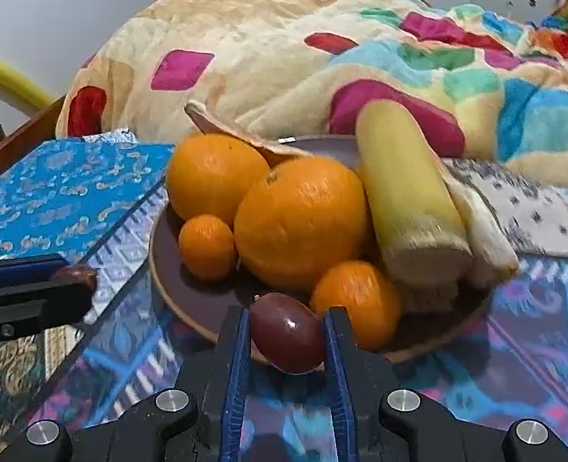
Question: Guess how far point [406, 274] is from the lens. Reply in plain English.
Answer: It's 15.5 cm away.

Question: Under 95 cm from the camera, point [312, 116]? (Y/N)
Answer: Y

Question: How far does point [312, 116] sit from point [410, 33]? Reply in plain English.
Answer: Around 48.5 cm.

